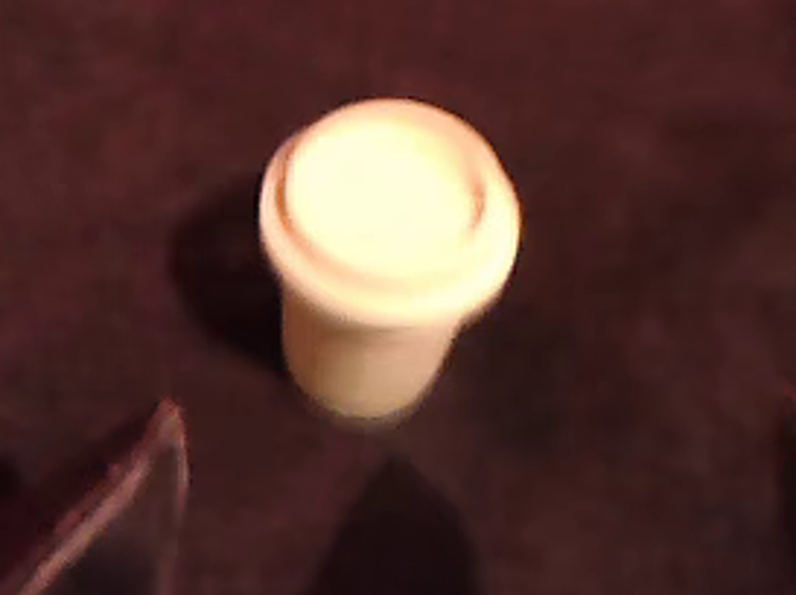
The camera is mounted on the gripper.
> Can you estimate how wide the cream-white capsule actually is? Use cm.
roughly 3.4 centimeters
